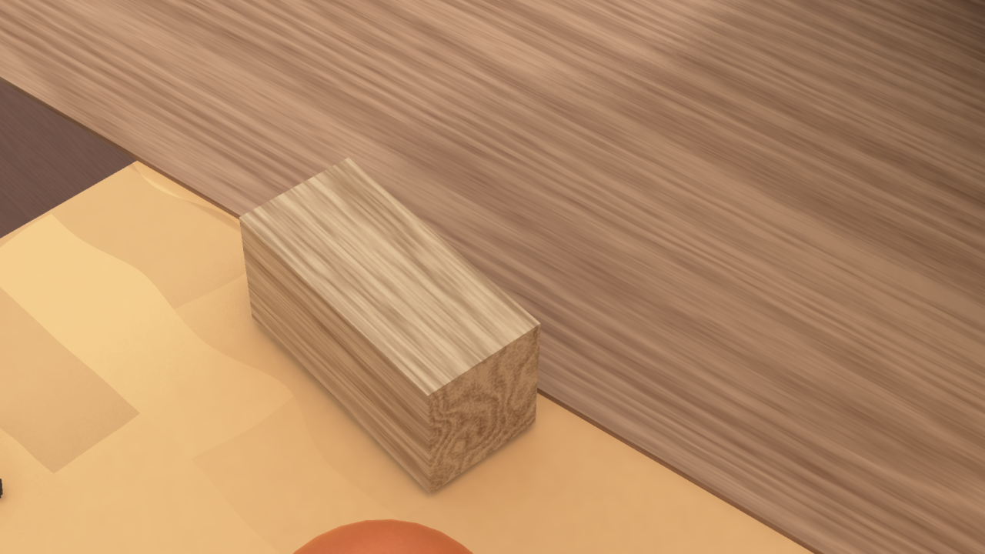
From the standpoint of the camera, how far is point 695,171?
1.610 ft

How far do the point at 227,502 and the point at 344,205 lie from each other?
0.254ft

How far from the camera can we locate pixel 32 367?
441mm

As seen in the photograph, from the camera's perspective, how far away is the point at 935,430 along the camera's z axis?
0.428 m

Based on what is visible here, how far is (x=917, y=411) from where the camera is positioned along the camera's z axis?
1.418 ft

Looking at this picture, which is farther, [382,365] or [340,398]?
[340,398]

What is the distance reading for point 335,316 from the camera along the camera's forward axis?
1.330 feet

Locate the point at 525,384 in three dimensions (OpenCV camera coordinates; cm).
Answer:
(0.8, 2.6, 41.3)

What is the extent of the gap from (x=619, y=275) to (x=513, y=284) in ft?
0.093

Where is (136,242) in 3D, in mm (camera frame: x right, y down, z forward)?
(-97, -9, 471)

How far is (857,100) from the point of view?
1.682 ft

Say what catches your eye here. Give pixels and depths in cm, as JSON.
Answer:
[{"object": "block", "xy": [392, 322], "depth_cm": 40.0}]

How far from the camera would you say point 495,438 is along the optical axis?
0.419 m

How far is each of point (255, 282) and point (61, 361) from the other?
55 millimetres

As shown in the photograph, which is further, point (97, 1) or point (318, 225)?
point (97, 1)

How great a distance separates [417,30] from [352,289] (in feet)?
0.485

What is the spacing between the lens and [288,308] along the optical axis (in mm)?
427

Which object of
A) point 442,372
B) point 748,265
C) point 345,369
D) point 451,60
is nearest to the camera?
point 442,372
